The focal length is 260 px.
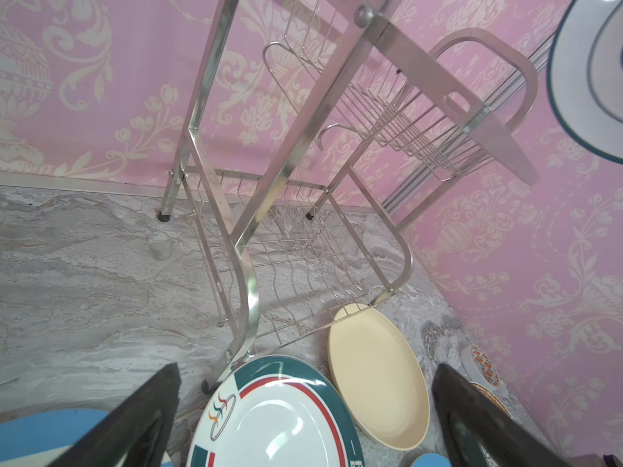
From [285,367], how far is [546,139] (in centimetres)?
78.0

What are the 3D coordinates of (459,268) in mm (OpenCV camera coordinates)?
(438, 97, 789)

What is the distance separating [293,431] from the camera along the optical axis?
0.308 metres

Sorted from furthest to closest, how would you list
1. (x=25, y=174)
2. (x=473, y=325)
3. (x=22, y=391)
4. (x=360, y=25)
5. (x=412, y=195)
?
1. (x=412, y=195)
2. (x=473, y=325)
3. (x=25, y=174)
4. (x=22, y=391)
5. (x=360, y=25)

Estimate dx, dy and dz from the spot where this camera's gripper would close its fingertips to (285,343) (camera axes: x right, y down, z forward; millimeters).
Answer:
(-34, 97, 281)

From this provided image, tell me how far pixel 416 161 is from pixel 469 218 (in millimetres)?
216

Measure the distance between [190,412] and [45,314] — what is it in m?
0.163

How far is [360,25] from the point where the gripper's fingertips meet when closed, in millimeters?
155

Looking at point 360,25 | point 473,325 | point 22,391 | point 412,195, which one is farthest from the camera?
point 412,195

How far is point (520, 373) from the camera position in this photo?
27.31 inches

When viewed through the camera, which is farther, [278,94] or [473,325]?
[473,325]

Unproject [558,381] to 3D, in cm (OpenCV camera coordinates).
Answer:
(59.0, 33.2, 64.5)

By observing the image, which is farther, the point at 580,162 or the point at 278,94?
the point at 580,162

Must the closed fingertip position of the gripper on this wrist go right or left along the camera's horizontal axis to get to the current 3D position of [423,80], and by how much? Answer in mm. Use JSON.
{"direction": "right", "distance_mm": 57}

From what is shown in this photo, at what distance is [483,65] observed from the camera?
59.1 cm

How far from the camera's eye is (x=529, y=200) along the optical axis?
674 mm

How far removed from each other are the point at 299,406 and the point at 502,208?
2.317 feet

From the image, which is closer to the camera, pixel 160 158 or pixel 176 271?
pixel 176 271

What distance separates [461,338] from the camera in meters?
0.674

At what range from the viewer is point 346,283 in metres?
0.543

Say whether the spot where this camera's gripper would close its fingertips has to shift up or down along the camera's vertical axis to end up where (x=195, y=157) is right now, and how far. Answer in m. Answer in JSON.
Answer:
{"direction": "up", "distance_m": 0.126}

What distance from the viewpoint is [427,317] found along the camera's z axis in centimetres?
63.9

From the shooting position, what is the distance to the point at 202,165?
0.268 meters

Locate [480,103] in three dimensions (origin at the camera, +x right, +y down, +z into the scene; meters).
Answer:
(0.072, -0.052, 0.113)

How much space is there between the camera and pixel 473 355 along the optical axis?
2.089 feet

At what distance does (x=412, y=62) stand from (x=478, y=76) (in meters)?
0.652

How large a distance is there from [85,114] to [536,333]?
982mm
